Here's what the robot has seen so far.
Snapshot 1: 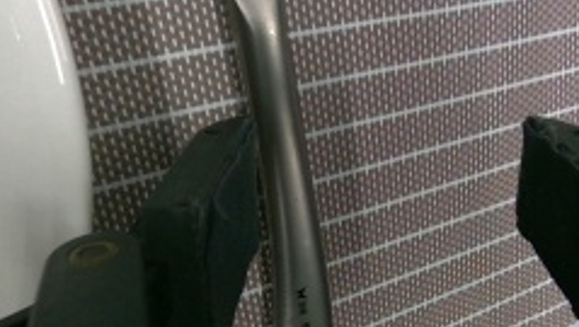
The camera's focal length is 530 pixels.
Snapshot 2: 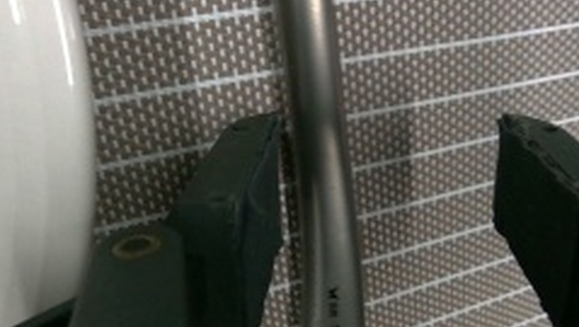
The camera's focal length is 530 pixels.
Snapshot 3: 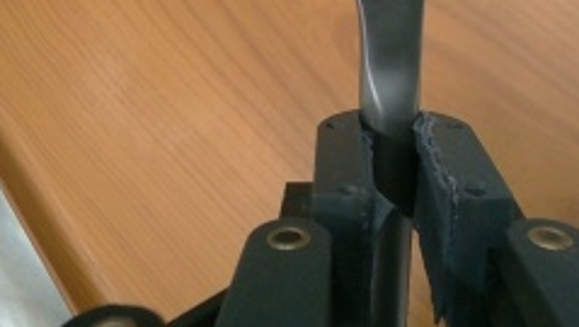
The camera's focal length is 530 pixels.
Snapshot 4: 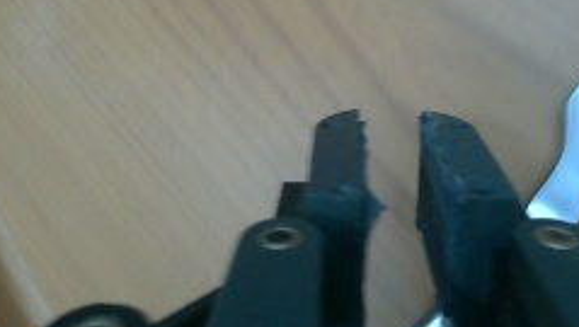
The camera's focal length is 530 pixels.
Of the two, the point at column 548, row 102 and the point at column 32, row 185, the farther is the point at column 32, row 185.
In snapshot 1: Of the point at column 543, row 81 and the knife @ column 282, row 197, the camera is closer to the knife @ column 282, row 197.
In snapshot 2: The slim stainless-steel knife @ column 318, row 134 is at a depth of 111mm.
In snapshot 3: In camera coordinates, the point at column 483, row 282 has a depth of 75mm.
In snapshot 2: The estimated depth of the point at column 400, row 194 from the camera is 126mm.
